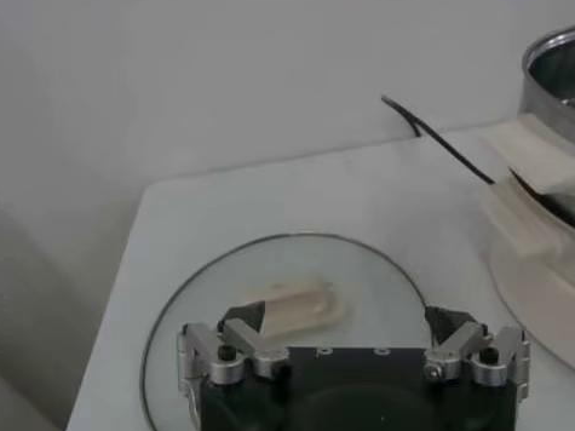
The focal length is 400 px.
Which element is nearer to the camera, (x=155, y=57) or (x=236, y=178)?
(x=155, y=57)

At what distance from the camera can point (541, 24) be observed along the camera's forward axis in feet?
1.89

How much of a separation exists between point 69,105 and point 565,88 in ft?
1.92

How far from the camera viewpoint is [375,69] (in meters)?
0.58

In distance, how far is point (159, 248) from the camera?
0.51 metres

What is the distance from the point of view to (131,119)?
57.4cm

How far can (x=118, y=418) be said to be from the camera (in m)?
0.34

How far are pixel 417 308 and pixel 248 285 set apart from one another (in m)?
0.18

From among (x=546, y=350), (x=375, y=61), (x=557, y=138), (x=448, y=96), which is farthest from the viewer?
(x=448, y=96)

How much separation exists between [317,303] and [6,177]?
500 millimetres

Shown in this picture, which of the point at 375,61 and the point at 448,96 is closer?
the point at 375,61

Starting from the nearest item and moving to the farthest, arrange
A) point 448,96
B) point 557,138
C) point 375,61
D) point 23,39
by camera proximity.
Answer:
point 557,138 → point 23,39 → point 375,61 → point 448,96

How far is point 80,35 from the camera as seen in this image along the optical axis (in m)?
0.51

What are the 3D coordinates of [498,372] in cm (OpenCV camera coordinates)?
(7.7, 5.7, 13.8)

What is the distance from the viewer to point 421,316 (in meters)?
0.37

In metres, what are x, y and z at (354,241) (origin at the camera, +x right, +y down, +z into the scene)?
(0.079, 0.031, 0.468)

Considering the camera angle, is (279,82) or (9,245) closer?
(279,82)

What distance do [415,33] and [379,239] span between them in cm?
30.9

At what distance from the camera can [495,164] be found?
0.56 m

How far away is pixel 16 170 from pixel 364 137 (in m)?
0.51

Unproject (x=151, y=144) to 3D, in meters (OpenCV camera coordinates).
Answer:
(-0.195, -0.103, 0.600)

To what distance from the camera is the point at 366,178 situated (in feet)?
1.89

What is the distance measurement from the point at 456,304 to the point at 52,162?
0.56 metres
